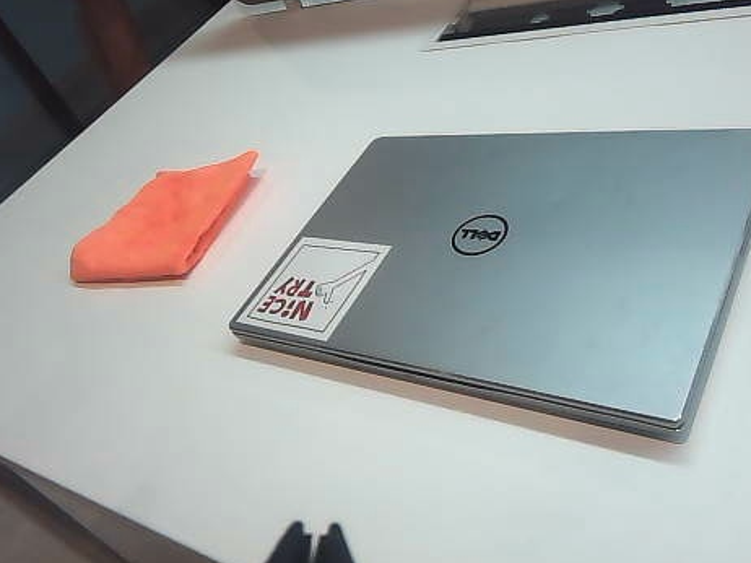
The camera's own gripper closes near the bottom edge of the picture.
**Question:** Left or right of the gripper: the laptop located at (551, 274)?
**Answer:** right

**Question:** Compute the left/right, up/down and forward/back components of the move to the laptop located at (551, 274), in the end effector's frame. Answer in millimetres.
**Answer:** right: 103 mm, down: 158 mm and forward: 323 mm

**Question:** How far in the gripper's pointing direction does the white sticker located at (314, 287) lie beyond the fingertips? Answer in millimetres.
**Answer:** around 387 mm

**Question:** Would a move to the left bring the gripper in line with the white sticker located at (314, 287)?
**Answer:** yes

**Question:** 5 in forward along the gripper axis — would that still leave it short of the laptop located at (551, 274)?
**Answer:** yes

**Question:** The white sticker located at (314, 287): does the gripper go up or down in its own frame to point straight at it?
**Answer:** down

